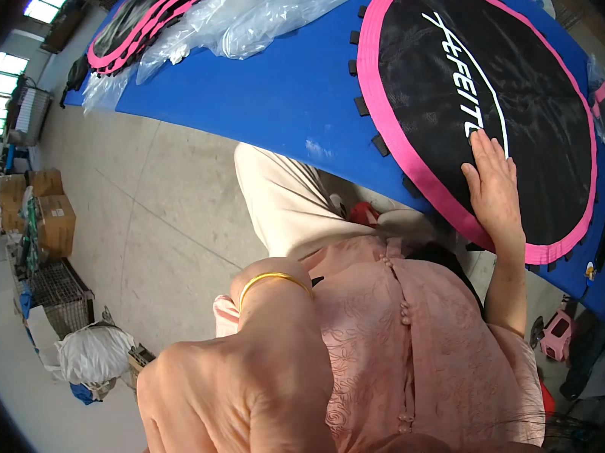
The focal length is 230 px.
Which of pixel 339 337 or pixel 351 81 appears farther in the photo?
pixel 351 81

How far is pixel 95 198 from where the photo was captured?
1.697 metres

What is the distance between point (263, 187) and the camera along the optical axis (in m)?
0.494

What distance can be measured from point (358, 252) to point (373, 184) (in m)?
0.134

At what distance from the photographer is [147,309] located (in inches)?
52.16

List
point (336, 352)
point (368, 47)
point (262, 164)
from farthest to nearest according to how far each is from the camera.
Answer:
point (262, 164)
point (368, 47)
point (336, 352)

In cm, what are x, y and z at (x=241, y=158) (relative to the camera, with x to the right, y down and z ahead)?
(-14.2, -15.7, 51.2)

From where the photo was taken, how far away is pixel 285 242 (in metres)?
0.484

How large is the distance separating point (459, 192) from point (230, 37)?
49.7 centimetres

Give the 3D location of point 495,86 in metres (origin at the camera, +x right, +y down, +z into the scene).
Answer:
(0.362, -0.267, 0.265)

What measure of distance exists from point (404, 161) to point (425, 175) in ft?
0.132

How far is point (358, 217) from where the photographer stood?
3.093ft

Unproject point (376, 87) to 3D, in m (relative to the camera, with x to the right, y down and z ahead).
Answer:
(0.116, -0.224, 0.313)

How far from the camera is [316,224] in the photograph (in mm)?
470

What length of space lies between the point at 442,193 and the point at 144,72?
67.8cm

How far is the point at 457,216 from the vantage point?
12.11 inches

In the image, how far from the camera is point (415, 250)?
402mm

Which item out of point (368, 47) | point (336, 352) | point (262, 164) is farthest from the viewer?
point (262, 164)

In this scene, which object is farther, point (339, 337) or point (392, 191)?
point (392, 191)

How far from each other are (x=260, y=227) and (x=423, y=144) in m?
0.367

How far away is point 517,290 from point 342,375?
0.307 meters

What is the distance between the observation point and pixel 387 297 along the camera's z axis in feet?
0.803
